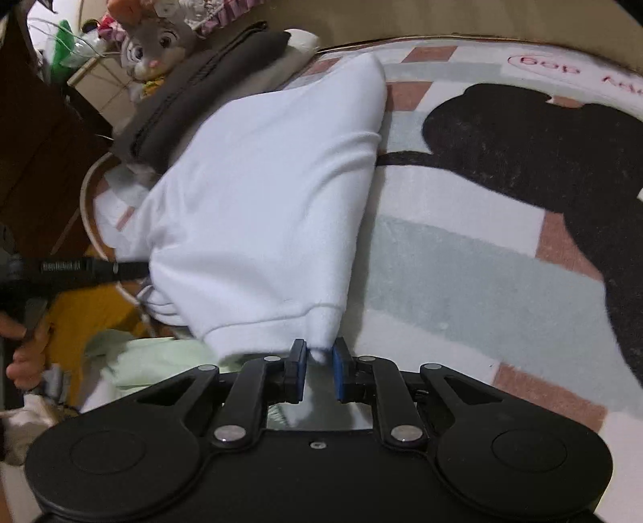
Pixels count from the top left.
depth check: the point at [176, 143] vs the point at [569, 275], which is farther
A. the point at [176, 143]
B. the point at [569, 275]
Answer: A
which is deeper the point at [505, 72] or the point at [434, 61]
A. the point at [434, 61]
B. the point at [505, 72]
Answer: A
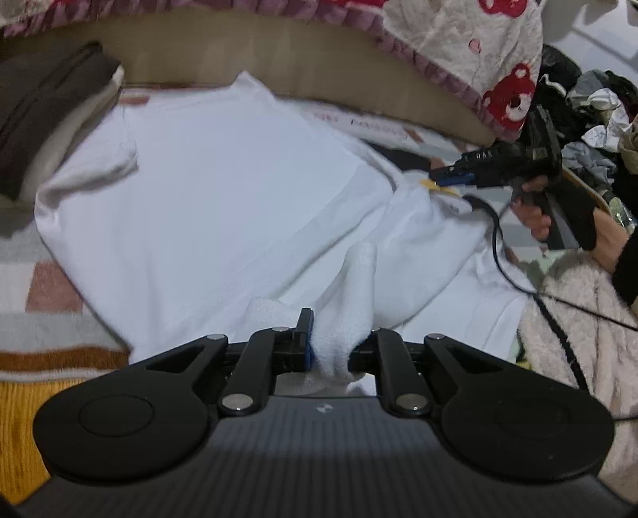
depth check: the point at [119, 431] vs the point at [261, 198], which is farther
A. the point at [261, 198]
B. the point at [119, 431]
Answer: A
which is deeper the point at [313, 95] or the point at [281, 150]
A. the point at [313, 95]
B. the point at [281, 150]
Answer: A
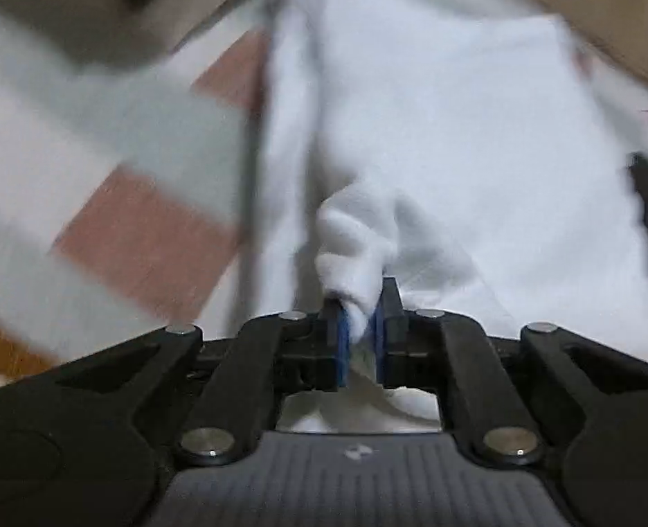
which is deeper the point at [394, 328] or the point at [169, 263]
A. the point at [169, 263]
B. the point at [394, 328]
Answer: A
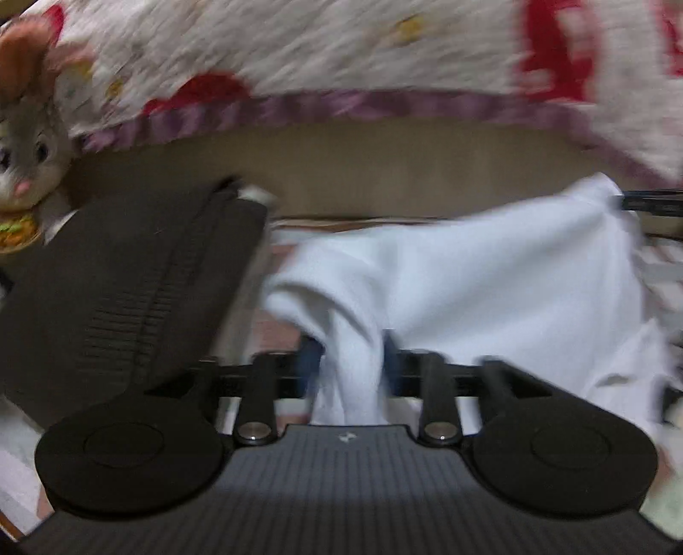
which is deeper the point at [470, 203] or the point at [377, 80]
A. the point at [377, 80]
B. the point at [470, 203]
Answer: B
